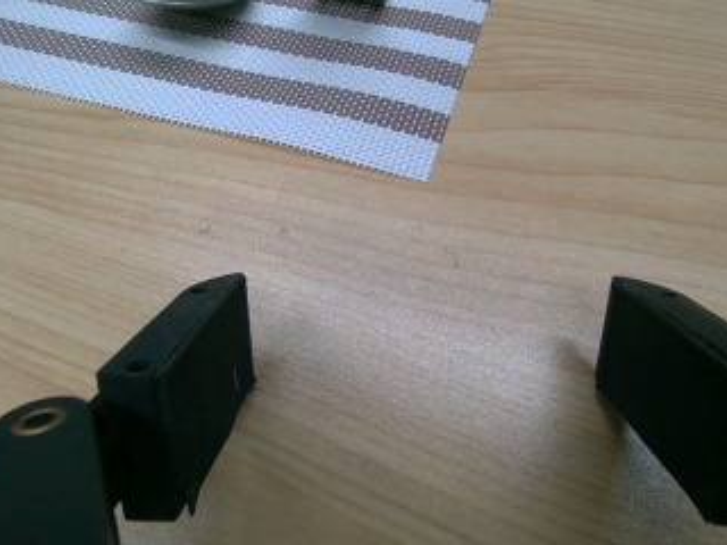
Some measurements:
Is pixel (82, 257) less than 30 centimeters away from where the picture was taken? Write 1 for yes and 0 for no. 1
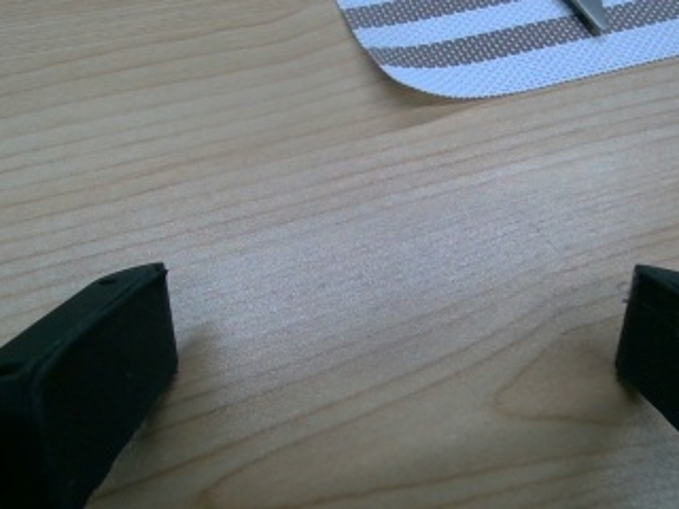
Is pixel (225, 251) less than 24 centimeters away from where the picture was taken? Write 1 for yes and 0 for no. 1
